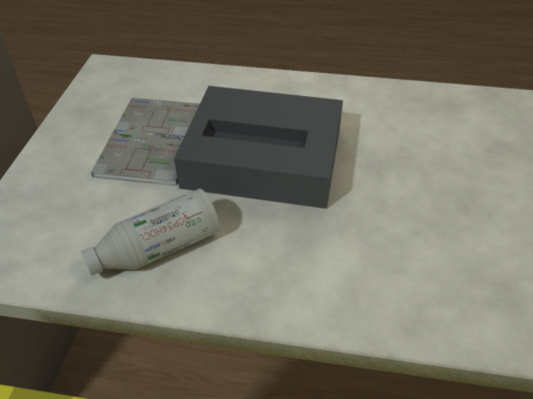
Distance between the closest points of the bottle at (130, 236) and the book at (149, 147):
0.060 m
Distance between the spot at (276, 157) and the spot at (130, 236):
0.204 m
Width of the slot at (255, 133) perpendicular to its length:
0.035 m
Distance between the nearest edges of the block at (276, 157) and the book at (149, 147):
0.005 m
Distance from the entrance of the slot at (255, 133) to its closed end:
0.019 m
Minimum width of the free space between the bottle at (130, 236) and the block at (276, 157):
0.035 m
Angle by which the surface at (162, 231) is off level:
43°
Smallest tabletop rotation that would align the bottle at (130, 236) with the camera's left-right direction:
32°
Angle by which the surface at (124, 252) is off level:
59°
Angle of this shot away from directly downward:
44°
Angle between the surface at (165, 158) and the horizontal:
0°
